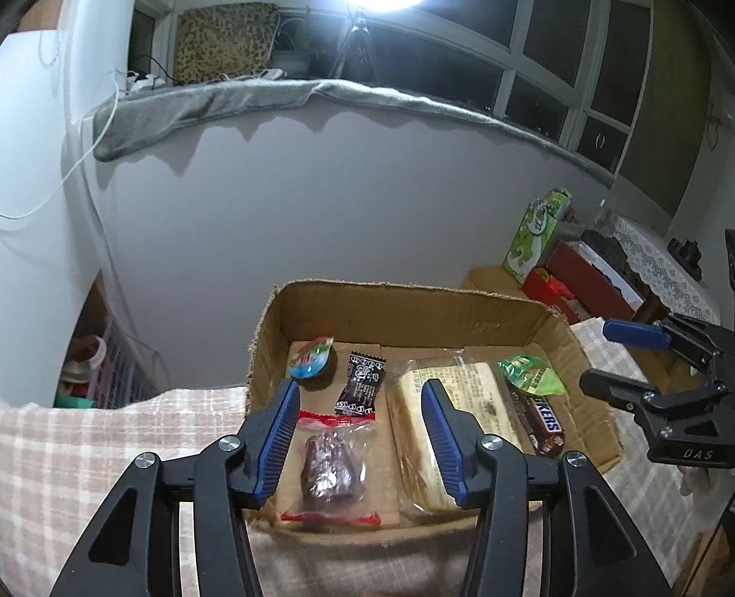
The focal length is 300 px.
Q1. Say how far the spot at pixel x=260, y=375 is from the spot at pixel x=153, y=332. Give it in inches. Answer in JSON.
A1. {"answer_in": 25.3}

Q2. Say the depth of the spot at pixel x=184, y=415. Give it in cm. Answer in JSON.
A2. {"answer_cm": 17.9}

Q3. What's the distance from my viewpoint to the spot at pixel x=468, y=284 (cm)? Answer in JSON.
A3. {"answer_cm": 87.3}

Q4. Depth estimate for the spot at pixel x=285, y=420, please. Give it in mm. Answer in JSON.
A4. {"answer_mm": 92}

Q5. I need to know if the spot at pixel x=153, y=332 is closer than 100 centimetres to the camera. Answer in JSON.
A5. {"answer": true}

